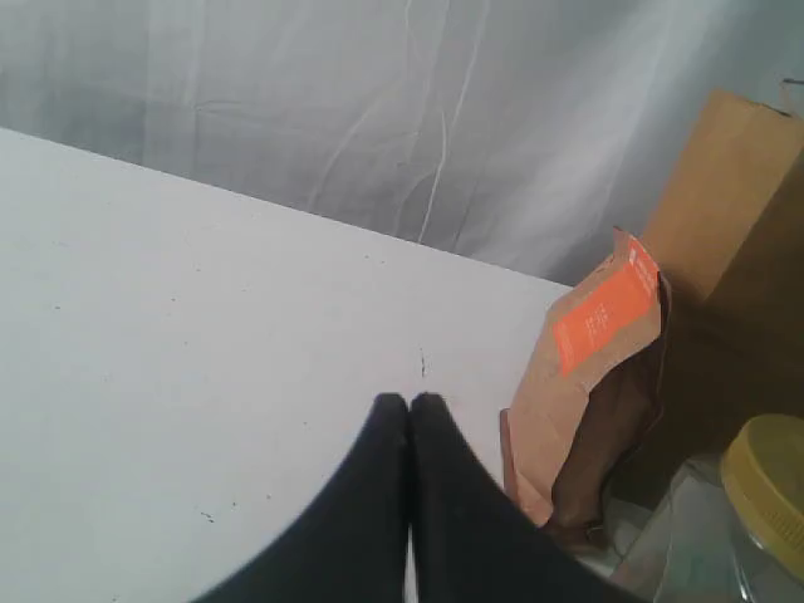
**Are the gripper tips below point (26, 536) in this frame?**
no

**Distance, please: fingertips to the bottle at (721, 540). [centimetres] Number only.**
18.4

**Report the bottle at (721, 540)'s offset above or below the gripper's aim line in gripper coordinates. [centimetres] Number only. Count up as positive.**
-10.8

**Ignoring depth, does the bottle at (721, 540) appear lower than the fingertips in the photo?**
yes

